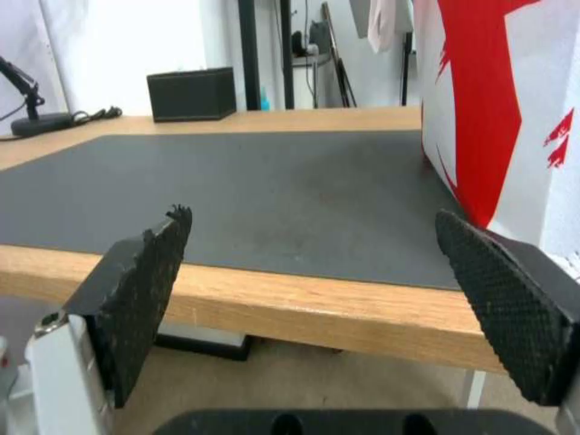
[INFO] estimated depth of the spot at (168,399): 109.3 cm
[INFO] range the spot at (560,45) to the spot at (446,357): 16.1 cm
[INFO] depth reading for the spot at (102,313): 7.3 cm
[INFO] distant one of the spot at (446,357), the spot at (86,362): The spot at (446,357)
[INFO] the spot at (71,264) camera depth: 29.2 cm
[INFO] closest to lens, the spot at (168,145) or the spot at (560,45): The spot at (560,45)
[INFO] Euclidean distance the spot at (86,362) to the spot at (168,145): 58.9 cm
